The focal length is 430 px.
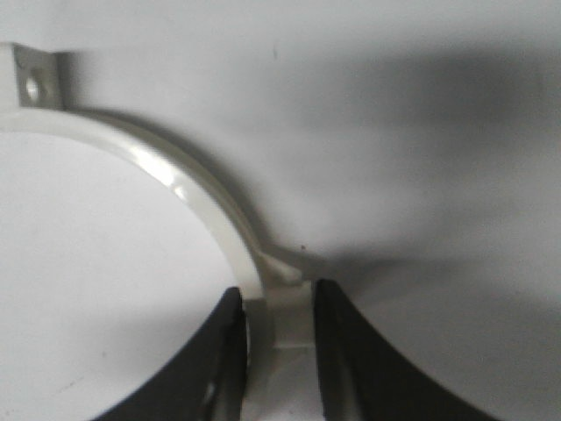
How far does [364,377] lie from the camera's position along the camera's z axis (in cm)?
7.1

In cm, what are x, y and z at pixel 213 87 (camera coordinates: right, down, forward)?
(-1.8, -3.2, 12.1)

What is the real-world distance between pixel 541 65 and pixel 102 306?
14.4 centimetres

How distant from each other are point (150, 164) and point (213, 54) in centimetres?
3.7

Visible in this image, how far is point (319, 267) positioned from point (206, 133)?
2.02 inches

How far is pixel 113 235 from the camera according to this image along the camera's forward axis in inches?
5.03

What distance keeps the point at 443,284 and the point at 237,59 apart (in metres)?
0.089

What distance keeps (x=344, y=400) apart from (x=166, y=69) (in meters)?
0.095

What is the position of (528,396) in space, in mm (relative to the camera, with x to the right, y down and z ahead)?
(78, 62, 136)

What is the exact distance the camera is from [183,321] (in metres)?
0.132

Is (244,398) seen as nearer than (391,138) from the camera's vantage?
Yes

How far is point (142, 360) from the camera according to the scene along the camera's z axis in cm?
13.4

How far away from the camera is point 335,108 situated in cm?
12.2

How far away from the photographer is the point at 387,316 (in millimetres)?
132

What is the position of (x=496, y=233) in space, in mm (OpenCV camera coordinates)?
(64, 10, 128)

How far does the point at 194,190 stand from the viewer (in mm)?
106

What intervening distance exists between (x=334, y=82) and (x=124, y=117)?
0.060m

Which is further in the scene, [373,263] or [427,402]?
[373,263]

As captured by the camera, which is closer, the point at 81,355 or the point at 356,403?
the point at 356,403

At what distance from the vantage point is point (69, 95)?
121 mm

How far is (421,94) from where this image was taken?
0.122 metres
